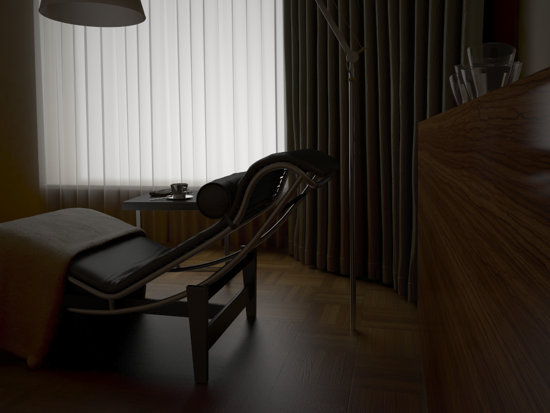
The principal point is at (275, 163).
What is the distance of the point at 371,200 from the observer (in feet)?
8.87

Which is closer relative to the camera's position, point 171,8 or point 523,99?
point 523,99

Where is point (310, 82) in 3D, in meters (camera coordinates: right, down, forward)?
(0.23, -0.52, 3.02)

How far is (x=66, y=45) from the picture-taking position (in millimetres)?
3812

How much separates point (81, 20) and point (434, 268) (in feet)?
6.64

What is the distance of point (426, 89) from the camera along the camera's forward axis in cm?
231

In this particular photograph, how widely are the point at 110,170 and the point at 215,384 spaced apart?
2486 millimetres

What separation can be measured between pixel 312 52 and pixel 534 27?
4.63 ft

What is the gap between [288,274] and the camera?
2.94m

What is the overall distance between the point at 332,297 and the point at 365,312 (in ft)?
0.84

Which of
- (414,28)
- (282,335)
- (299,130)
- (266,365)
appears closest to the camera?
(266,365)

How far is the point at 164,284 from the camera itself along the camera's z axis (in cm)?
278

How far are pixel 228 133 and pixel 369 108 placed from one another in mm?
1255

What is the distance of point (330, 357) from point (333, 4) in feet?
6.49

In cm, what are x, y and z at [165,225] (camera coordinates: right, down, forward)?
(-85, 48, 368)

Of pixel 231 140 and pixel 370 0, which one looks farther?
pixel 231 140

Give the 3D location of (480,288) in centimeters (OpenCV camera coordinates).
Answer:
(23, 14, 53)

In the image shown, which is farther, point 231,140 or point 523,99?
point 231,140

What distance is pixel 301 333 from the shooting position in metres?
2.06

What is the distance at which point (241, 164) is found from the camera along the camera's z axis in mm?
3528

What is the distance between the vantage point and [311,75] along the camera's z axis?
302cm

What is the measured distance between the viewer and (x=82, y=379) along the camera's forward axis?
5.56ft

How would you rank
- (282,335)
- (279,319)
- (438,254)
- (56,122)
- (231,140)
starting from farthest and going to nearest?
(56,122), (231,140), (279,319), (282,335), (438,254)
